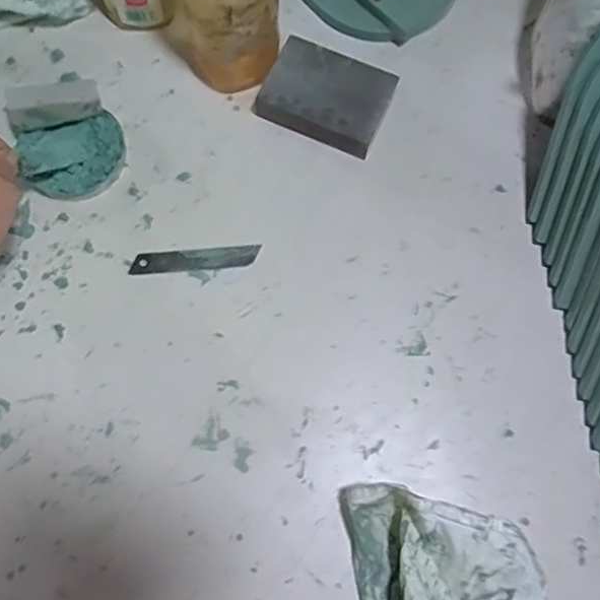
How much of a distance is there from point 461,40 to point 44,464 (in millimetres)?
491

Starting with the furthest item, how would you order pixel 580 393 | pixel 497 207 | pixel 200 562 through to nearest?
pixel 497 207 → pixel 580 393 → pixel 200 562

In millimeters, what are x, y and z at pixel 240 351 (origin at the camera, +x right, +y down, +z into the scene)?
(-45, 39, 458)

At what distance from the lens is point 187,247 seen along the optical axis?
1.577ft

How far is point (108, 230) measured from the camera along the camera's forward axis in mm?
485

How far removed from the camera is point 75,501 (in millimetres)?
422

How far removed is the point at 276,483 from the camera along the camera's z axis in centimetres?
42.8

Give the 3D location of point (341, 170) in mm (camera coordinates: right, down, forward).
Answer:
(34, -106, 503)

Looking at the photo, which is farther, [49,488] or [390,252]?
[390,252]

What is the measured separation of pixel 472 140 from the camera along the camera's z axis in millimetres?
518

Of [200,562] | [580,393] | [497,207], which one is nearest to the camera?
[200,562]

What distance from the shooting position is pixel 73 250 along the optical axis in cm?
47.9

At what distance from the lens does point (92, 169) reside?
0.482 metres

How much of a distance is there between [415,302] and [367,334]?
0.150 feet

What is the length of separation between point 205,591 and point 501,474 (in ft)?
0.730

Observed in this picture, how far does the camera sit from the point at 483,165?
51.0 cm

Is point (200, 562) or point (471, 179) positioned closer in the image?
point (200, 562)

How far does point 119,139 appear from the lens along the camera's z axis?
0.491 metres

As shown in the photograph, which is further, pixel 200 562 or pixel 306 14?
pixel 306 14

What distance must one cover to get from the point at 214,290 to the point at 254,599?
22.2 cm

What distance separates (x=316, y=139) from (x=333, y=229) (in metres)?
0.077

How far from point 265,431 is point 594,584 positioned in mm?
248

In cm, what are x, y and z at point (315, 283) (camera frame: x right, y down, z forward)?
(1.2, -1.2, 47.5)
